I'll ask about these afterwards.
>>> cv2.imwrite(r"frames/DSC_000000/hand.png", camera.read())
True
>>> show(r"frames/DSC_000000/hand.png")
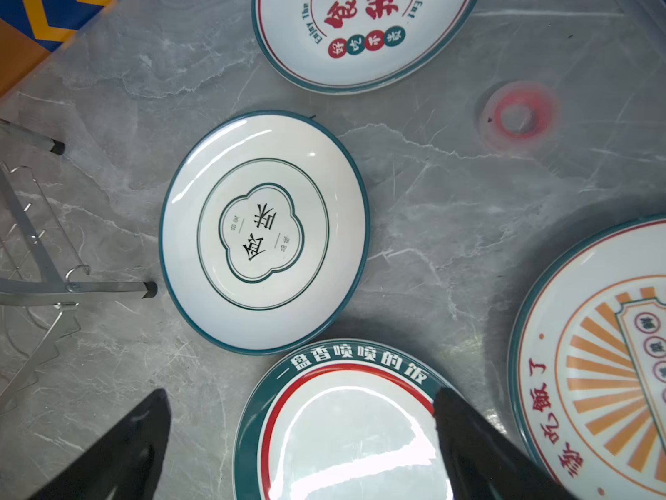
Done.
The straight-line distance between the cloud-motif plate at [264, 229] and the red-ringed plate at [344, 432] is 17.6 cm.
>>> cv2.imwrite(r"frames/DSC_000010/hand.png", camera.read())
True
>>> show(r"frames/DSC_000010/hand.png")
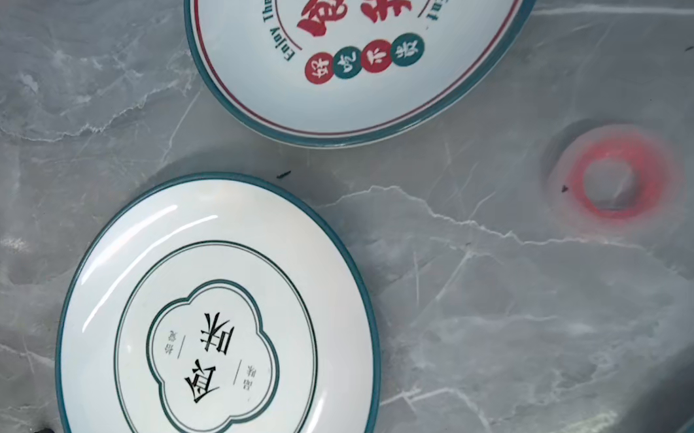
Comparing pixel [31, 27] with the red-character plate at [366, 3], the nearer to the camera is the red-character plate at [366, 3].
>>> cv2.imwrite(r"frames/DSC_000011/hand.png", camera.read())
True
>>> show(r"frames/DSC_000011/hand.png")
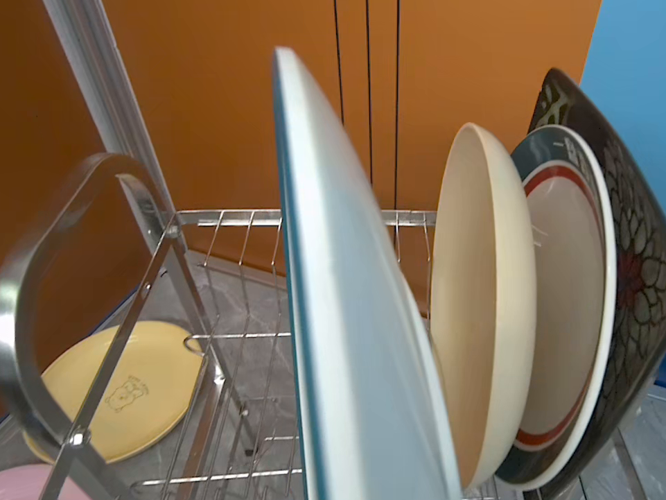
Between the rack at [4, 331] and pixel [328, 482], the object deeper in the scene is the rack at [4, 331].
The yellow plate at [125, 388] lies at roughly 69.5 cm from the camera.
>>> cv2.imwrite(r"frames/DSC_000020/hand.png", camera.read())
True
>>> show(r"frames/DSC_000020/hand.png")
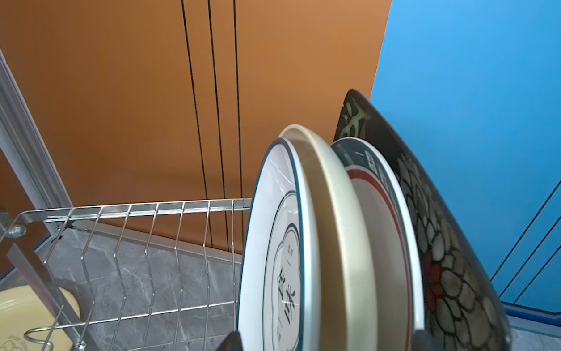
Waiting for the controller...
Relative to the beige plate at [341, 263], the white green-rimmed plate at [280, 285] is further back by 8.1 cm.
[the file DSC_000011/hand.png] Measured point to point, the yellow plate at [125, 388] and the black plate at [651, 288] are 67.3 cm apart.
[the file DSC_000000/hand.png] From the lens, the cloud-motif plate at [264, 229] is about 25.7 cm away.
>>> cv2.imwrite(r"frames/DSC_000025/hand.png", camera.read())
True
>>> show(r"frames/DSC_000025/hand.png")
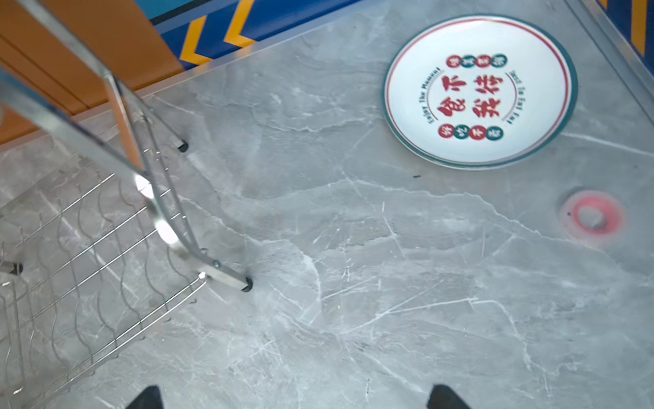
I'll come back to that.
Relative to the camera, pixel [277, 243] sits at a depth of 39.9 cm.
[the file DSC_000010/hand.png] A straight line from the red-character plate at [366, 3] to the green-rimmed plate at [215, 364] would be 21.7 cm long.
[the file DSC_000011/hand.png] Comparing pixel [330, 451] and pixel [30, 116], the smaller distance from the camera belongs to pixel [330, 451].
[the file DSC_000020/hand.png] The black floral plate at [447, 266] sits 13.0 cm from the camera.
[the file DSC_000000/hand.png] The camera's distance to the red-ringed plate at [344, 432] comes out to 23.8 cm.
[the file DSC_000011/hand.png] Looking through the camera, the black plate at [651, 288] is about 17.1 cm away.
